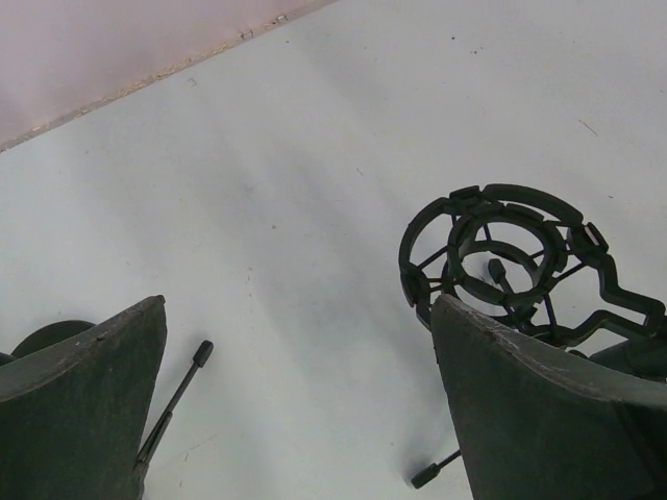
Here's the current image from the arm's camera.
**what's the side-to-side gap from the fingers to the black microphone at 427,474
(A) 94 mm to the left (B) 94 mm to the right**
(B) 94 mm to the right

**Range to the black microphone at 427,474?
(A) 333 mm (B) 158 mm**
(A) 333 mm

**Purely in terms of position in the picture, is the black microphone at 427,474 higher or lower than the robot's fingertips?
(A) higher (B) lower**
(B) lower

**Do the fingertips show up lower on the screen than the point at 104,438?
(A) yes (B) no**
(B) no

